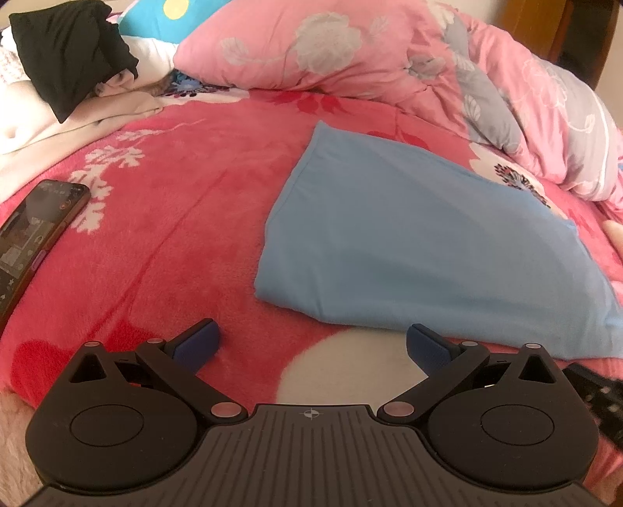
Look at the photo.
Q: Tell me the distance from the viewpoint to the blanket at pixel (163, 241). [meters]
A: approx. 0.162 meters
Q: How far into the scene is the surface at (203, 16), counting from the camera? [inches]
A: approx. 13.2 inches
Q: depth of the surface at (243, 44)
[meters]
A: approx. 0.316 meters
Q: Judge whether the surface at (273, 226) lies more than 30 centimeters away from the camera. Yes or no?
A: no
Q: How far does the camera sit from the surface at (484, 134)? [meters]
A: approx. 0.453 meters
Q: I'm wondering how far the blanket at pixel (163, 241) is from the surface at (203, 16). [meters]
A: approx. 0.436 meters
